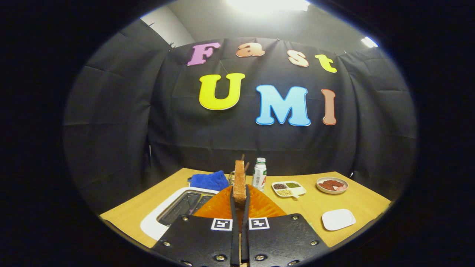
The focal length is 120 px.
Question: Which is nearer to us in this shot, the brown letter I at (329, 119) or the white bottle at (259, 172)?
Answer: the white bottle

